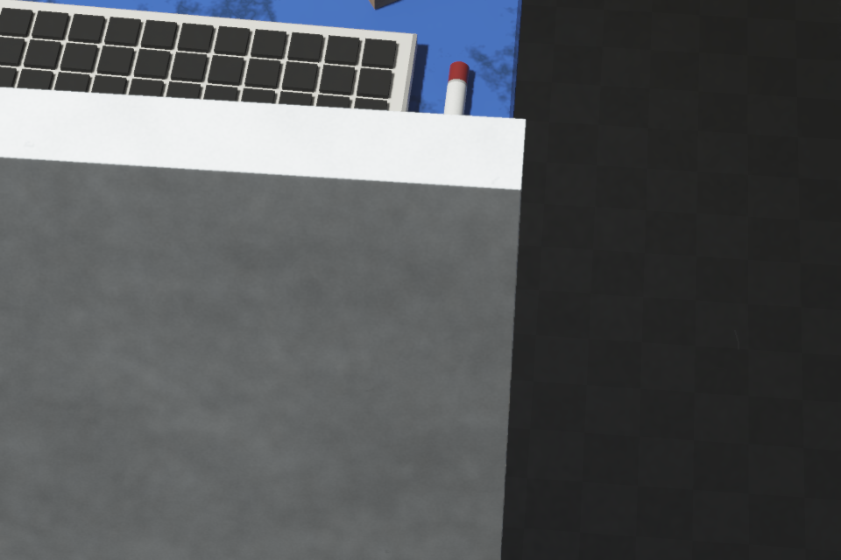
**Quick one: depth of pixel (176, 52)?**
100.7 centimeters

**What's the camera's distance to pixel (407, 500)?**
60.4 centimeters

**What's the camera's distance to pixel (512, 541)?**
154.1 centimeters

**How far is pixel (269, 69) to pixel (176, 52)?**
4.9 centimeters

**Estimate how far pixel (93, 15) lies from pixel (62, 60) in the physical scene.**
3.2 centimeters

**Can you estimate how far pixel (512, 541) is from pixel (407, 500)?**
94.9 centimeters

